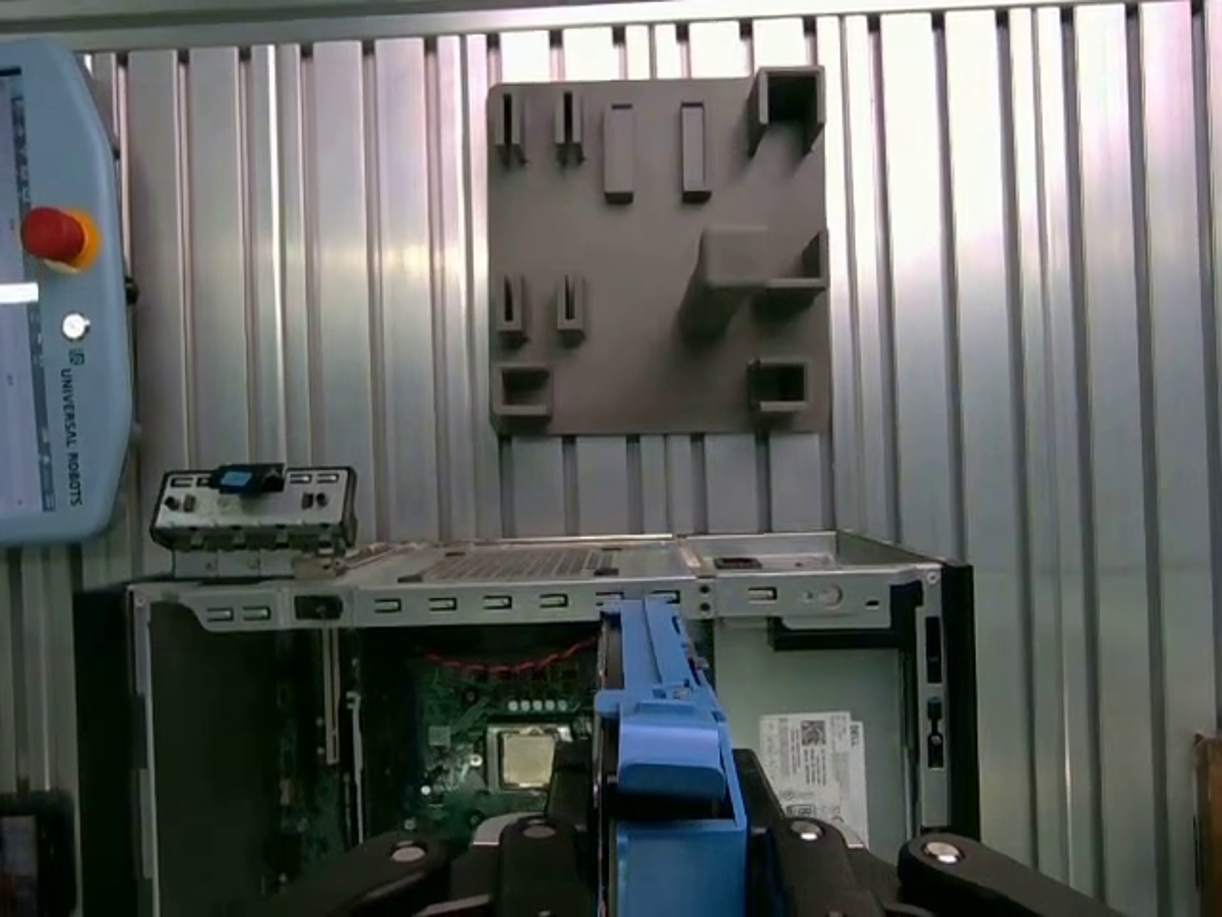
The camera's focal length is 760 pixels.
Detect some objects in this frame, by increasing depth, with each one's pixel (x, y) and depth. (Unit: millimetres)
1. black electronic device: [241, 480]; 328 mm
2. metal bracket: [256, 520]; 336 mm
3. green circuit board: [457, 738]; 451 mm
4. green circuit board: [310, 788]; 453 mm
5. gray plastic fixture plate: [657, 249]; 458 mm

